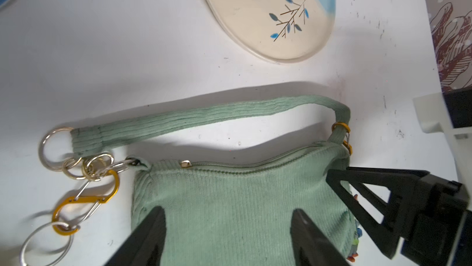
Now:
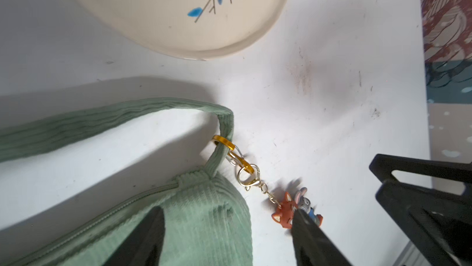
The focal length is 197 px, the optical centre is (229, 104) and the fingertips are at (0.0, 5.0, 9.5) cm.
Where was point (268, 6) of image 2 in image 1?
[317, 37]
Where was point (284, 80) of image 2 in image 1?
[326, 90]
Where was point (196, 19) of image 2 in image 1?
[275, 40]
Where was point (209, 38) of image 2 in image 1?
[281, 52]
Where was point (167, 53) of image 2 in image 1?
[259, 56]
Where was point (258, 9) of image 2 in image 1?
[311, 38]
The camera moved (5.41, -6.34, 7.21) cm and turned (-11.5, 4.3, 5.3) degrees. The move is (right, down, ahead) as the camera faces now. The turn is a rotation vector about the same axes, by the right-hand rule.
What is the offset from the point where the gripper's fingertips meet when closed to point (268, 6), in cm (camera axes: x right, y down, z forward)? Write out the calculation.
Match in image 1: (317, 37)
Lens distortion: small
Without the rotation = (317, 37) rotated by (11.5, -4.3, -5.3) degrees = (299, -16)
Parallax in x = 299 - 268 = 31 px
Pixels from centre = 299 - 229 = 70 px
Depth = (focal length × move right - pixels from centre × move ahead) / parallax = (197 × 5.41 - 70 × 7.21) / 31 = (1065.77 - 504.7) / 31 = 561.07 / 31 = 18.1 cm
Right of the camera ≈ 3.6 cm
Down from the camera ≈ -8.5 cm
Offset = (right, down, depth) - fingertips = (3.6, -8.5, 18.1) - (0.0, 5.0, 9.5) = (3.6, -13.5, 8.6) cm
Would closing now pinch that exact spot? no
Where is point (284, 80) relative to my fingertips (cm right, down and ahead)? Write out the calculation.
Match in image 1: (326, 90)
Lens distortion: small
Without the rotation = (326, 90) rotated by (11.5, -4.3, -5.3) degrees = (308, 42)
Parallax in y = 42 - 80 = -38 px
Pixels from centre = 42 - 104 = -62 px
Depth = (focal length × move down - pixels from centre × move ahead) / parallax = (197 × (-6.34) - (-62) × 7.21) / (-38) = (-1248.98 - (-447.02)) / (-38) = -801.96 / (-38) = 21.1 cm
Right of the camera ≈ 5.8 cm
Down from the camera ≈ -2.4 cm
Offset = (right, down, depth) - fingertips = (5.8, -2.4, 21.1) - (0.0, 5.0, 9.5) = (5.8, -7.4, 11.6) cm
Would closing now pinch that exact spot? no
